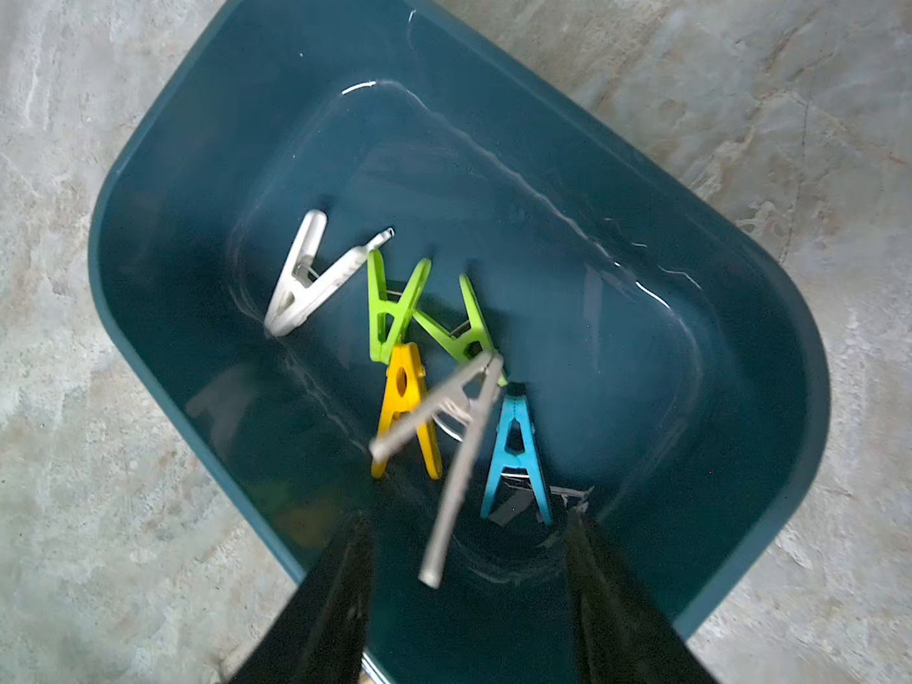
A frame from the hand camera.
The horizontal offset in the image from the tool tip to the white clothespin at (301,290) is 0.073 m to the left.
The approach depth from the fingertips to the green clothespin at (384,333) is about 0.110 m.
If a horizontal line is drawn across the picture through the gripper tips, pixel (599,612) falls below it.
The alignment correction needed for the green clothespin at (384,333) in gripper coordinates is 0.033 m to the left and 0.020 m down.
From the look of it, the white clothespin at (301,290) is 0.206 m from the camera.
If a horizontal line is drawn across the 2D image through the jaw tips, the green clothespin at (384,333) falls above it.
